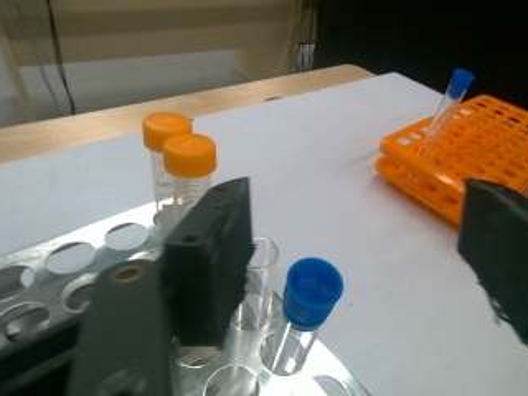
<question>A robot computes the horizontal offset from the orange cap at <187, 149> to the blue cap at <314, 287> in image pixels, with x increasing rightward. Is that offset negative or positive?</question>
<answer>positive</answer>
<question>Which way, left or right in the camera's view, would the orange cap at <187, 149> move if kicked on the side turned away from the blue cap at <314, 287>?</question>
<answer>right</answer>
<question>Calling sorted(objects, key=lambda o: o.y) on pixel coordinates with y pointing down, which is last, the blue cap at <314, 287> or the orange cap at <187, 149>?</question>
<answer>the blue cap</answer>
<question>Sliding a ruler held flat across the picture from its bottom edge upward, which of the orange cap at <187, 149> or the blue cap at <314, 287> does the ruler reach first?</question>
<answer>the blue cap</answer>
